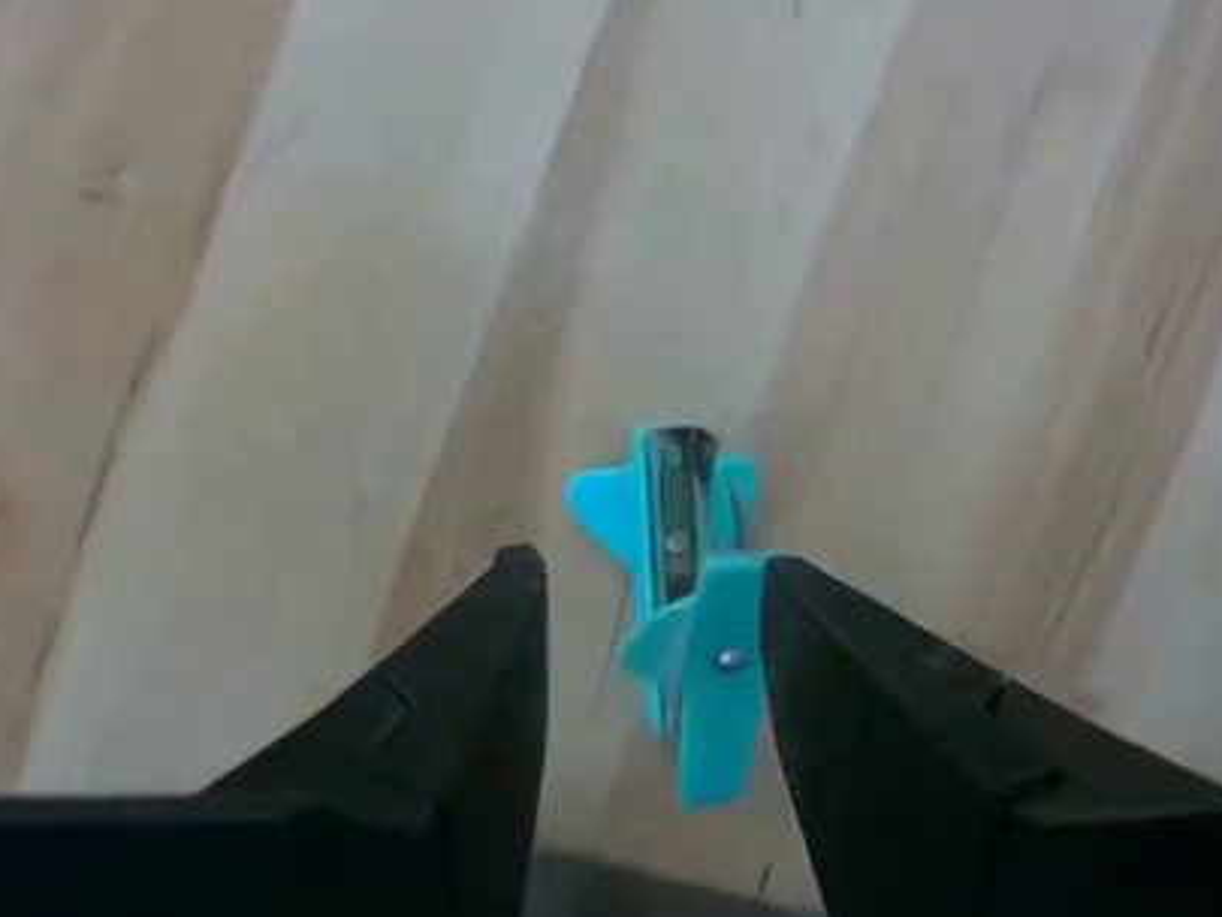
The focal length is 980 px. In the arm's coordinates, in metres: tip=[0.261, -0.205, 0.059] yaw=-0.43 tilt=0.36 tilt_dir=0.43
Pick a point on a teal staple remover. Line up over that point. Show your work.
Teal staple remover: at (665, 508)
Where the gripper would land: (561, 522)
Offset right in the image ≈ 0.013 m
Offset up in the image ≈ 0.004 m
Image right, in the arm's axes = (cos(yaw), sin(yaw)) = (cos(-0.43), sin(-0.43)) = (0.909, -0.417)
Image up, in the arm's axes = (-sin(yaw), cos(yaw)) = (0.417, 0.909)
Move = offset right × image right + offset up × image up = 0.013 × (0.909, -0.417) + 0.004 × (0.417, 0.909) = (0.013, -0.002) m
Target = tip + move = (0.261, -0.205) + (0.013, -0.002) = (0.274, -0.207) m
Length of the move = √(0.013² + (-0.002)²) = 0.013 m
Lined up to begin with (within 0.02 m)? 0.013 < 0.02, so yes
